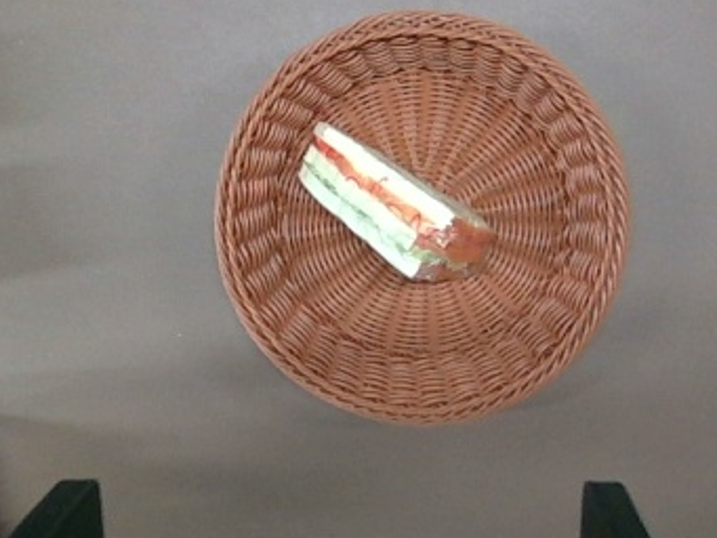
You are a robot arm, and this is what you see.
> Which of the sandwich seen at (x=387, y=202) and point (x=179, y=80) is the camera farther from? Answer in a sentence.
Between the sandwich seen at (x=387, y=202) and point (x=179, y=80), the more distant from the lens is point (x=179, y=80).
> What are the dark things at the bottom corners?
They look like the tips of the gripper's fingers.
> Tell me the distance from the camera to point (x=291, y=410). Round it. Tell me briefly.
Point (x=291, y=410) is at a depth of 66 centimeters.
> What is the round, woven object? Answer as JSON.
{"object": "basket"}
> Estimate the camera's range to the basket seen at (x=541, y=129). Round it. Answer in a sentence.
In camera coordinates, the basket seen at (x=541, y=129) has a depth of 59 centimeters.
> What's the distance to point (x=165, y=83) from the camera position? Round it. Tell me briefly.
The picture puts point (x=165, y=83) at a depth of 63 centimeters.
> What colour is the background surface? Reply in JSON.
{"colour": "grey"}
